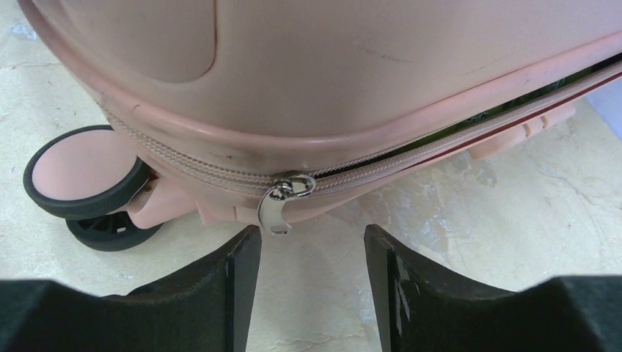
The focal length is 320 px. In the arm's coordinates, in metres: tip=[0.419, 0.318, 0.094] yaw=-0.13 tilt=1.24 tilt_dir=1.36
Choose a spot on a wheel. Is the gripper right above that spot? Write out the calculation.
Wheel: pixel (85, 174)
Spot straight below the gripper: (287, 263)
Gap right in the picture ≈ -0.111 m
Gap up in the picture ≈ 0.030 m
Picture right, in the arm's axes = (cos(yaw), sin(yaw)) = (cos(-0.13), sin(-0.13)) = (0.992, -0.130)
Picture up, in the arm's axes = (-sin(yaw), cos(yaw)) = (0.130, 0.992)
Move = gap right · picture right + gap up · picture up = -0.111 · (0.992, -0.130) + 0.030 · (0.130, 0.992) = (-0.106, 0.044) m
Goal = tip + move = (0.419, 0.318) + (-0.106, 0.044) = (0.313, 0.362) m
Distance to move = √((-0.106)² + 0.044²) = 0.115 m
Lined up (within 0.02 m)? 0.115 ≥ 0.02, so no
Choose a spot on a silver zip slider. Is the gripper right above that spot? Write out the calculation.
Silver zip slider: pixel (292, 187)
Spot straight below the gripper: (287, 263)
Gap right in the picture ≈ -0.018 m
Gap up in the picture ≈ 0.005 m
Picture right, in the arm's axes = (cos(yaw), sin(yaw)) = (cos(-0.13), sin(-0.13)) = (0.992, -0.130)
Picture up, in the arm's axes = (-sin(yaw), cos(yaw)) = (0.130, 0.992)
Move = gap right · picture right + gap up · picture up = -0.018 · (0.992, -0.130) + 0.005 · (0.130, 0.992) = (-0.017, 0.007) m
Goal = tip + move = (0.419, 0.318) + (-0.017, 0.007) = (0.402, 0.325) m
Distance to move = √((-0.017)² + 0.007²) = 0.018 m
Lined up (within 0.02 m)? 0.018 < 0.02, so yes
